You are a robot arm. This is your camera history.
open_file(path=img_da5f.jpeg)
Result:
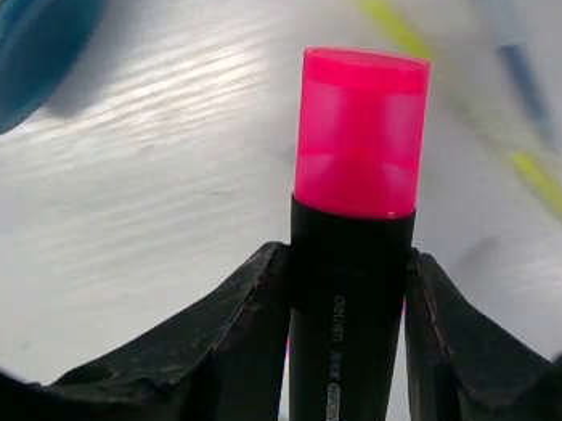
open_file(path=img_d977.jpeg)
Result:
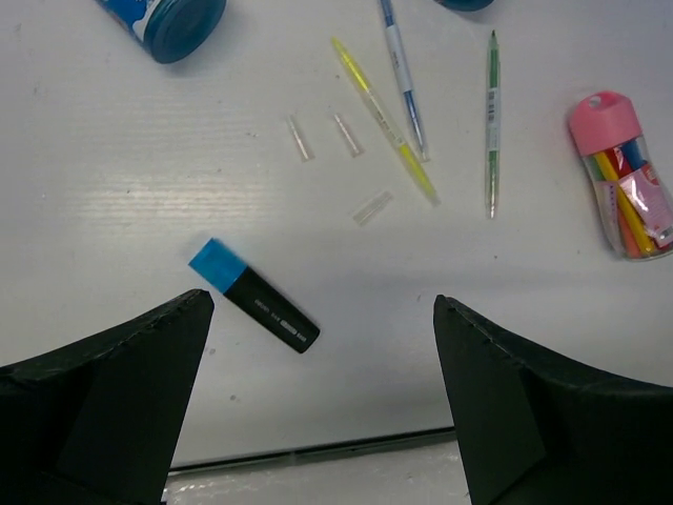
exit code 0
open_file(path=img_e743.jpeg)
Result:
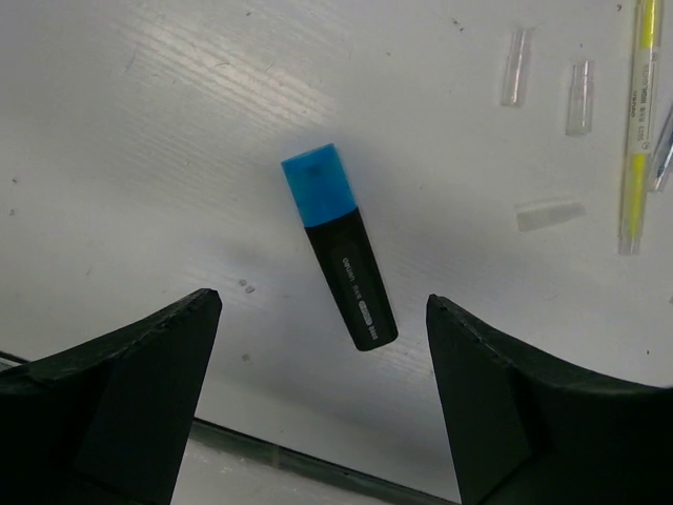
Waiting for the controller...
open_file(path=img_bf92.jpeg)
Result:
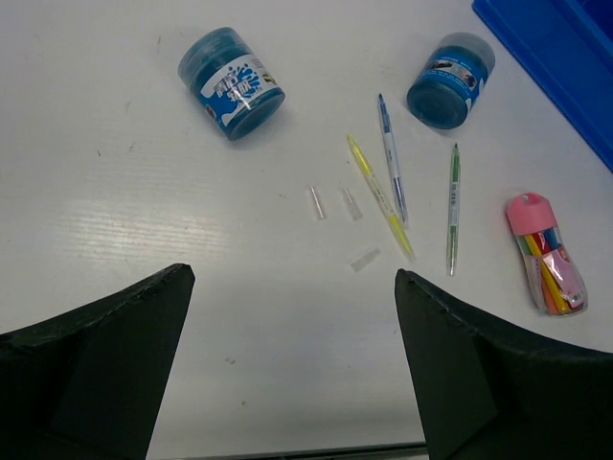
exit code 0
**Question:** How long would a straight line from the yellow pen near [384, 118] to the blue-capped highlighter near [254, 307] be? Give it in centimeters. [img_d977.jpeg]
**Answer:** 16.8 cm

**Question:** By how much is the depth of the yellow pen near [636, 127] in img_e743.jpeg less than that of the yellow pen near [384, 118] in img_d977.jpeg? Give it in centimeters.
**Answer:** 10.4 cm

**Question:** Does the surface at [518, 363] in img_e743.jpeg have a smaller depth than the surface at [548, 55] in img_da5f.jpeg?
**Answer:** Yes

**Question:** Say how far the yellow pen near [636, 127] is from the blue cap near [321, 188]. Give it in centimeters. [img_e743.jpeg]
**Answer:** 16.2 cm

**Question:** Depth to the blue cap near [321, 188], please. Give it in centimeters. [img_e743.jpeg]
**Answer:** 18.7 cm

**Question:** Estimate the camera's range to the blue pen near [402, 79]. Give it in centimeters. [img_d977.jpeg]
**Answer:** 30.7 cm

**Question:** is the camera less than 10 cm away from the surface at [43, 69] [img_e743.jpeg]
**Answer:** No

